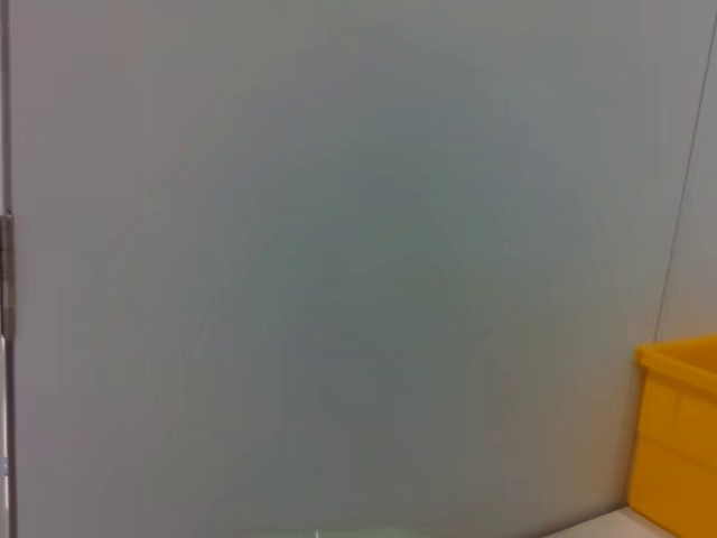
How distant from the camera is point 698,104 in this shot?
1.425 ft

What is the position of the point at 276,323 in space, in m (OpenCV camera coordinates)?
(-0.034, 0.023, 0.308)

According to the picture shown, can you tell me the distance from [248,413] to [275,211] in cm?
9.3

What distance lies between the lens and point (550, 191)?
0.381 m

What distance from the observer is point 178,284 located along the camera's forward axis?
0.280 metres

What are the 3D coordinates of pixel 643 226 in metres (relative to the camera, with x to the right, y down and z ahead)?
(0.184, -0.029, 0.433)

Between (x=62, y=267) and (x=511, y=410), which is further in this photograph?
(x=511, y=410)

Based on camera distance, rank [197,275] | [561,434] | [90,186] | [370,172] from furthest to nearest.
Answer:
[561,434] → [370,172] → [197,275] → [90,186]

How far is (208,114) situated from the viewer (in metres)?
0.271

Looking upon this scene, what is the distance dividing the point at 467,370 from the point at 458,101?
0.146 meters

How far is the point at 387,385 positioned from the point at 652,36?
253mm

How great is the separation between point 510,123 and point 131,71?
192 mm

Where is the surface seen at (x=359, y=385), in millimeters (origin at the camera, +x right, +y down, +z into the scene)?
(4, 57, 342)

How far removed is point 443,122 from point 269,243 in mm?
106

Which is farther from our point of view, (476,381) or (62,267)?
(476,381)

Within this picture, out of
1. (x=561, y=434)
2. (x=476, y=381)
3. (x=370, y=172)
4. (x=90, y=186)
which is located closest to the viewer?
(x=90, y=186)

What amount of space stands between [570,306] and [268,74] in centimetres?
23.6

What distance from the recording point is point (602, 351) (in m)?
0.440

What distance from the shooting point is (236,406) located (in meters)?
0.308

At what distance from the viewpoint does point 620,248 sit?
425 mm

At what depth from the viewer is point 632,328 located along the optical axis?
0.452 meters

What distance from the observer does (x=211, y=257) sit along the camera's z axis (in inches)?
11.22
